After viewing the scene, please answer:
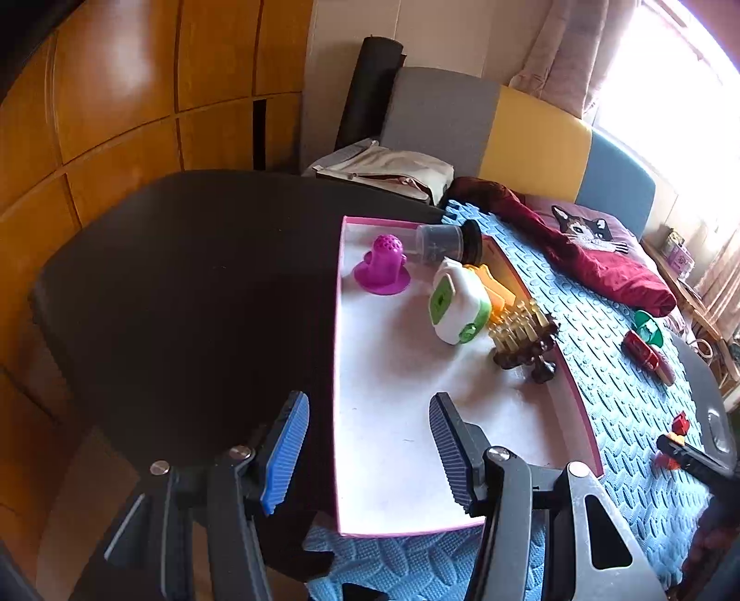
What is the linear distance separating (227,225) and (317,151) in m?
1.152

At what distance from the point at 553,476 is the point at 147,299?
0.377 meters

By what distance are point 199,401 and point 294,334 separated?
0.341ft

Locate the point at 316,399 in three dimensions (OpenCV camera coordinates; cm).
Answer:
(-3.8, 5.8, 20.8)

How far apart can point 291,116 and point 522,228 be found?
3.890 ft

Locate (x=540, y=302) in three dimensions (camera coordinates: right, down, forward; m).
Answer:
(0.215, -0.026, 0.305)

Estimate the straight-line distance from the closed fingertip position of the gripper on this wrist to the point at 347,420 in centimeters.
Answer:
5.8

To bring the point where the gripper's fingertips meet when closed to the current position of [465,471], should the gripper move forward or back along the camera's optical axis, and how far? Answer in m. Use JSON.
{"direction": "back", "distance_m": 0.061}

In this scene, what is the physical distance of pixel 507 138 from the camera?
74.7 cm

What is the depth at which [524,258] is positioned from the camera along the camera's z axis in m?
0.373

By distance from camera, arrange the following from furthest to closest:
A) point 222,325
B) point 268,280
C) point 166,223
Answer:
point 166,223 → point 268,280 → point 222,325

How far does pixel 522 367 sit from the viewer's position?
227mm

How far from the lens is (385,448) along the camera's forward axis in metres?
0.169

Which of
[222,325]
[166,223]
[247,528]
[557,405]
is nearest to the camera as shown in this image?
[247,528]

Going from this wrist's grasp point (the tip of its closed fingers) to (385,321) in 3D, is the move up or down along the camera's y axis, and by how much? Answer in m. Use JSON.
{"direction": "up", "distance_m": 0.036}

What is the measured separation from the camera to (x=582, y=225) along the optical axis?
655 millimetres

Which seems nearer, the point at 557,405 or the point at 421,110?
the point at 557,405

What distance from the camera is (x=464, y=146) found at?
816mm

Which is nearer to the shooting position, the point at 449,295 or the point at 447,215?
the point at 449,295

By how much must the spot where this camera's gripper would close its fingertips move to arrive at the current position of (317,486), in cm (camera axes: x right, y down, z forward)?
(-3.2, 7.1, 3.0)

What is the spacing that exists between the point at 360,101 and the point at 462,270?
106.1 cm

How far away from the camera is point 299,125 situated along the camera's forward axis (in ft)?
3.762

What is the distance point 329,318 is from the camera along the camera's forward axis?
0.267 metres

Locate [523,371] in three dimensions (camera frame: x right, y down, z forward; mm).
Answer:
(139, 43, 223)

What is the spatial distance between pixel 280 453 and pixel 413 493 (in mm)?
111

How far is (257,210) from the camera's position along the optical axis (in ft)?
1.350

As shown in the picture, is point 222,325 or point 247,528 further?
point 222,325
